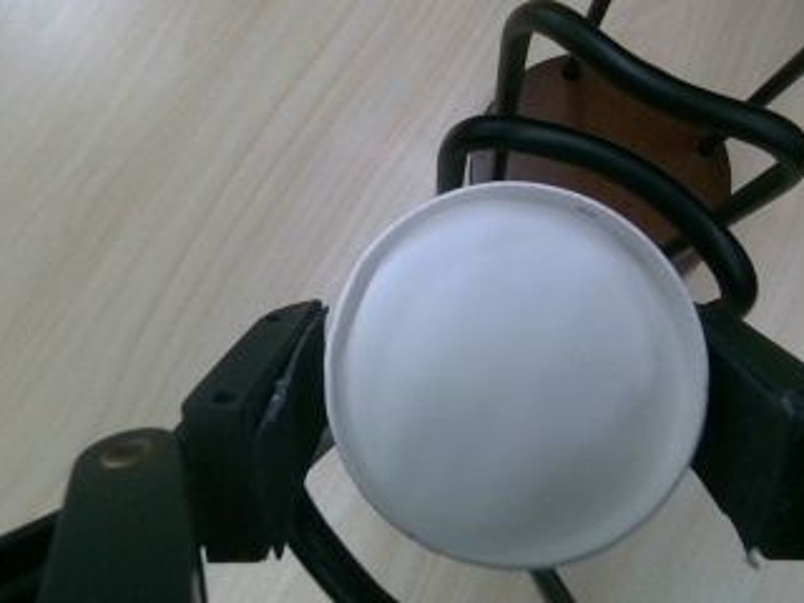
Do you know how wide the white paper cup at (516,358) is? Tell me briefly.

About 55 mm, judging by the image.

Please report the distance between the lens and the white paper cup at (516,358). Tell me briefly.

78 mm or so.

